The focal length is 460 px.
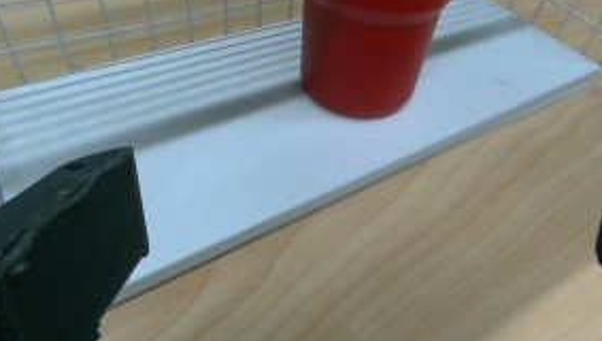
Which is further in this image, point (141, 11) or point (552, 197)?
point (141, 11)

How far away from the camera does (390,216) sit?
0.806 ft

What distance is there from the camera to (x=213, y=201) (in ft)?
0.752

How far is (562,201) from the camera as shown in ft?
0.854

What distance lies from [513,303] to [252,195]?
0.138 m

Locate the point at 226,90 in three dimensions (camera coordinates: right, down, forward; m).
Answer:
(-0.045, -0.049, 0.291)

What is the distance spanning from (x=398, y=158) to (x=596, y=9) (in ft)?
1.197

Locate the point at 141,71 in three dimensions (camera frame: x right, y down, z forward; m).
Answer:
(-0.100, -0.063, 0.301)

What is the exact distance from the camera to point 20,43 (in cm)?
32.9

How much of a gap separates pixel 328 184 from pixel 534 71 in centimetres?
20.6

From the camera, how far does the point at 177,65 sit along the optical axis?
0.308m

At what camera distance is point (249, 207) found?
8.96 inches

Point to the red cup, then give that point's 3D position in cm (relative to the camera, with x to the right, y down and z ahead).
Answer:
[371, 15], at (3.4, -7.4, 21.9)

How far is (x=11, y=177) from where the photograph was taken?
0.234 m

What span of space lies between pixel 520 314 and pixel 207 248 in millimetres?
149

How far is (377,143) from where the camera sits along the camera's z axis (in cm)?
26.6

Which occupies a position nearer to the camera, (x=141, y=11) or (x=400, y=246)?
(x=400, y=246)

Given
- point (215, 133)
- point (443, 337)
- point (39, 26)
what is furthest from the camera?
point (39, 26)
